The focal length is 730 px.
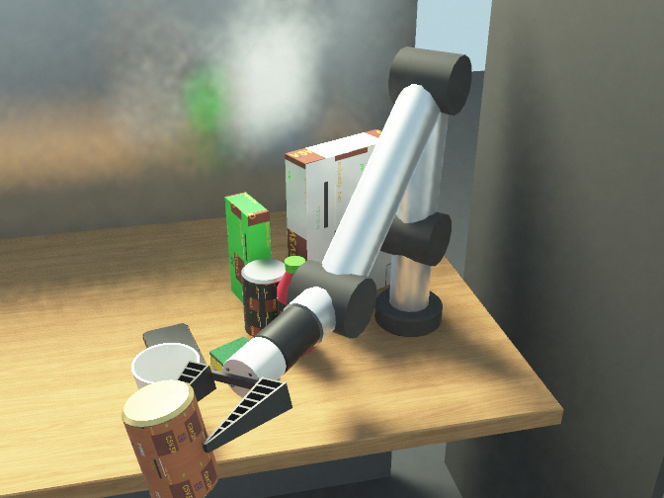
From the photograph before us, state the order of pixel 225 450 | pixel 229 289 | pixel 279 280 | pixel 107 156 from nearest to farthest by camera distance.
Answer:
pixel 225 450
pixel 279 280
pixel 229 289
pixel 107 156

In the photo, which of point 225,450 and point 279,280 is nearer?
point 225,450

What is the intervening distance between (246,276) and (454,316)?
0.35 m

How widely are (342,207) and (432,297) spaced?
0.688 feet

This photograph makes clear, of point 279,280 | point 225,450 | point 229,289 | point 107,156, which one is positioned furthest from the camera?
point 107,156

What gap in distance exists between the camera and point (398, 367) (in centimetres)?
108.8

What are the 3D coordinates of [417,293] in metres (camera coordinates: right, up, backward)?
(0.133, -0.070, -1.141)

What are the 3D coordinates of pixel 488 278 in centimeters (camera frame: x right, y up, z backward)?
(34.7, -6.5, -163.4)

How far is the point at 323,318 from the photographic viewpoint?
90.2 centimetres

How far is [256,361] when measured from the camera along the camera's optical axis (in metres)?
0.82

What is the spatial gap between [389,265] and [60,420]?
59.0cm

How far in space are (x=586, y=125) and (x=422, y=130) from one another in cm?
35.7

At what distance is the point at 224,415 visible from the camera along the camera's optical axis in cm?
99.0

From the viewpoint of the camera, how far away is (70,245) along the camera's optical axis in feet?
4.66

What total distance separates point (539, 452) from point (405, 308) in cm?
54.7

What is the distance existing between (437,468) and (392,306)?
103.3 cm

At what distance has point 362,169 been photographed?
1.15 meters

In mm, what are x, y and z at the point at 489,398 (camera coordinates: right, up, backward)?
(220, -209, -1026)

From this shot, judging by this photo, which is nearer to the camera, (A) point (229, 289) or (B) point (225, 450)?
(B) point (225, 450)

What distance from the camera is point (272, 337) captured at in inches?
33.46

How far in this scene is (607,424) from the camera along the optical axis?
4.036ft

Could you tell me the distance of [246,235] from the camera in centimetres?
114.5
